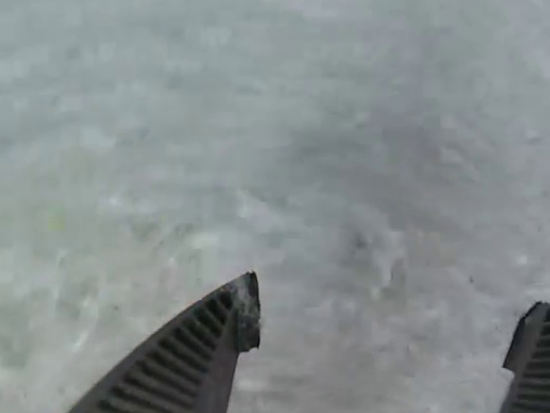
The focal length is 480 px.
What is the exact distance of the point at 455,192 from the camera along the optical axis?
25.1cm

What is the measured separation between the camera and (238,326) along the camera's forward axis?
0.116m

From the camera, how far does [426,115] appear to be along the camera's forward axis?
0.252 m

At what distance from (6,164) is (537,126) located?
26.9 centimetres

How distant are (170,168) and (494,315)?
18.3cm

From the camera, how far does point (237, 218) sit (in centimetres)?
23.4

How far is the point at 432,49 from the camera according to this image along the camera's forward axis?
0.841 feet

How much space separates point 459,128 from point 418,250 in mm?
70

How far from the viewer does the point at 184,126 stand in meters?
0.235

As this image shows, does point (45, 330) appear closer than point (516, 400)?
No

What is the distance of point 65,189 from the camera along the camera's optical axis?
22.6 cm

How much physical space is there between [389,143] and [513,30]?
0.099 m

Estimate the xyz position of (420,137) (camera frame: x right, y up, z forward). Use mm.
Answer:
(77, 37, 251)

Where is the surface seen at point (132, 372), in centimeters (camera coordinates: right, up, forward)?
(-2.7, -3.1, 9.2)

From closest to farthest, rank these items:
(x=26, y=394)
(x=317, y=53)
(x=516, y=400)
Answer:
(x=516, y=400)
(x=26, y=394)
(x=317, y=53)

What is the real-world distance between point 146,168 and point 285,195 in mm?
67

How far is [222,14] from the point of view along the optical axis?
0.243 metres

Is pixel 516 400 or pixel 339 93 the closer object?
pixel 516 400

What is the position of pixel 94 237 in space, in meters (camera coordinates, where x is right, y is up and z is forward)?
(-0.083, -0.014, 0.226)

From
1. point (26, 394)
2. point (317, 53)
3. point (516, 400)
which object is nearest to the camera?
point (516, 400)

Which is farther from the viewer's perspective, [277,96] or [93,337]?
[277,96]

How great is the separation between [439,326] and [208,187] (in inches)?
5.38

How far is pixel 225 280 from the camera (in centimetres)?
23.1
